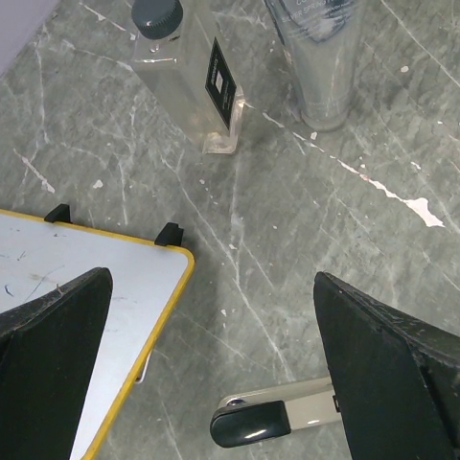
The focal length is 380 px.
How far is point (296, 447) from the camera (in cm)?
33.4
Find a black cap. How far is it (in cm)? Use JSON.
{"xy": [156, 18], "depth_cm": 25.9}
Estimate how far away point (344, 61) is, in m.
0.29
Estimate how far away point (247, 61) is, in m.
0.44
